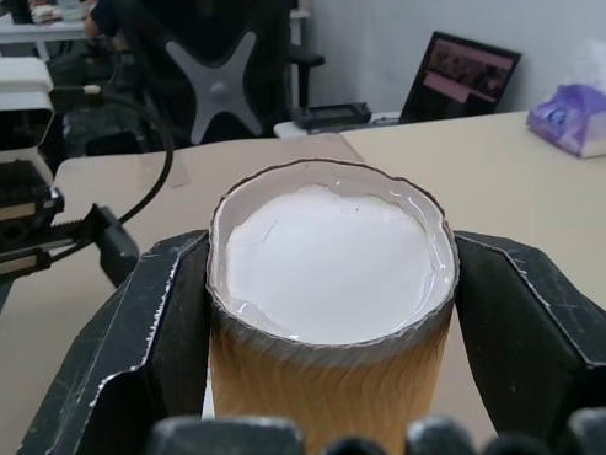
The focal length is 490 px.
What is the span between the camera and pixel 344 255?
0.10 m

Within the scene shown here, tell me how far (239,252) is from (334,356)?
3.2cm

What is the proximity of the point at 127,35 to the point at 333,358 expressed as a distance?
3.753 feet

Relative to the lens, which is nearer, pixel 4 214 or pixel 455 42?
pixel 4 214

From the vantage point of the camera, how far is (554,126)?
2.202 ft

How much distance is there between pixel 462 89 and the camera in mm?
981

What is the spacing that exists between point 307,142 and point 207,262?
61.7 cm

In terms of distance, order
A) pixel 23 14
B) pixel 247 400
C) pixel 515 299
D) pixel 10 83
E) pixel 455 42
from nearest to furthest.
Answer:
pixel 515 299 → pixel 247 400 → pixel 10 83 → pixel 455 42 → pixel 23 14

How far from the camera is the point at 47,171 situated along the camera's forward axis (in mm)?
253

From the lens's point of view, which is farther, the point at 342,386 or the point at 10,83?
the point at 10,83

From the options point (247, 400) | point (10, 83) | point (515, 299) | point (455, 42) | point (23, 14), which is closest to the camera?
point (515, 299)

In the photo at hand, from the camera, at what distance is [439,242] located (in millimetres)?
103

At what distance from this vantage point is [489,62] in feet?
3.01

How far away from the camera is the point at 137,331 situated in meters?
0.06

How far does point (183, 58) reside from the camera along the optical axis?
113.6 cm

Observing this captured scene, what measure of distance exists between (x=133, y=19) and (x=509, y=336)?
44.95 inches

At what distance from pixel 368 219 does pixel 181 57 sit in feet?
3.73

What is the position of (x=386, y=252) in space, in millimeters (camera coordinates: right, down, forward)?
(17, 5, 101)

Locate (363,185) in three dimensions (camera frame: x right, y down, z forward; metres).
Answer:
(0.014, -0.010, 0.114)

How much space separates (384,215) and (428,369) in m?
0.04

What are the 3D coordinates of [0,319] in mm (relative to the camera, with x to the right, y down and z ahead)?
(-218, 66, 347)

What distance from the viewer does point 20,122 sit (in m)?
0.23

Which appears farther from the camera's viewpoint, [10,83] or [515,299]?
[10,83]
